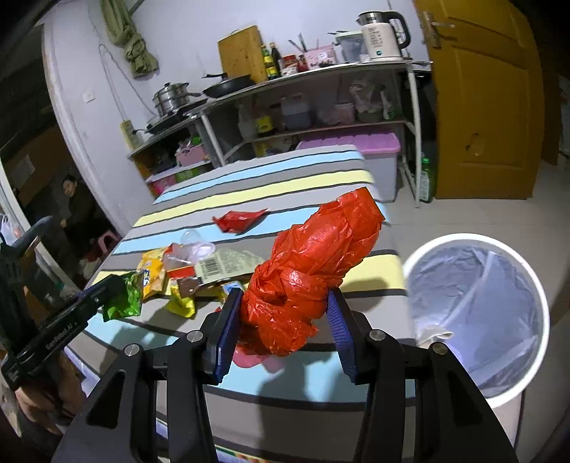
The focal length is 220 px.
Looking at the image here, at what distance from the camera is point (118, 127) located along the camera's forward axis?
3.381ft

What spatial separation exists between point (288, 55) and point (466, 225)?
1320 mm

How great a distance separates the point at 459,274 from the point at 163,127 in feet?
4.824

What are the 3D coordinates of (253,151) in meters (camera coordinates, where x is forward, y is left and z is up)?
(1.423, 0.210, 0.606)

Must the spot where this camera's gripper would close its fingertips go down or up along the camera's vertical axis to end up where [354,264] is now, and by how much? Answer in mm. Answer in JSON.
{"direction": "up", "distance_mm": 23}

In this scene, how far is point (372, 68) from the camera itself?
0.677 metres

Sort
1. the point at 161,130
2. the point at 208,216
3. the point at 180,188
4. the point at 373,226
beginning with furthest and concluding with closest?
the point at 161,130, the point at 180,188, the point at 208,216, the point at 373,226

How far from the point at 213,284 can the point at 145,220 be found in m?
0.410

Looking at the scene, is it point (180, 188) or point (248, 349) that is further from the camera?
point (180, 188)

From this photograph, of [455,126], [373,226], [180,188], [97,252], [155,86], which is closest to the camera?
[373,226]

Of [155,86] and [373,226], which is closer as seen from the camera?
[373,226]

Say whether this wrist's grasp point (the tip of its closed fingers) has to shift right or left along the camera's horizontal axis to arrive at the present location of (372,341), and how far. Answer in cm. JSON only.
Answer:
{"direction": "right", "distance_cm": 3.2}

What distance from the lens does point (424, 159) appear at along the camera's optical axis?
0.856m

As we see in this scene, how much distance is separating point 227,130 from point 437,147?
45.82 inches

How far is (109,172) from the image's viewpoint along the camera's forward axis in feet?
3.564

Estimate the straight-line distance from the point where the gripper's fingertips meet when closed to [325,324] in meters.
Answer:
0.072

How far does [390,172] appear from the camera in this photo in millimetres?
928

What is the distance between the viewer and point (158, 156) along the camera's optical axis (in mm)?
1313

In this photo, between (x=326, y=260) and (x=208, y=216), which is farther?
(x=208, y=216)

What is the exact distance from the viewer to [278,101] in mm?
1132

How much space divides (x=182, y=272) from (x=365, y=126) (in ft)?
4.159

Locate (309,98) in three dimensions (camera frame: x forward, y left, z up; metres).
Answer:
(1.119, -0.158, 0.848)

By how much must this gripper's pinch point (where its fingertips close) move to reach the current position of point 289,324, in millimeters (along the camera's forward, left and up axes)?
(-25, -2, -6)

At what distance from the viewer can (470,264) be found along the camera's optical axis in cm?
24.7

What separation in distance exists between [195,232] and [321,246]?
31.0 centimetres

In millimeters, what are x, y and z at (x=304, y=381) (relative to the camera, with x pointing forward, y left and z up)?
(145, -17, -112)

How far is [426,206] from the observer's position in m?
0.961
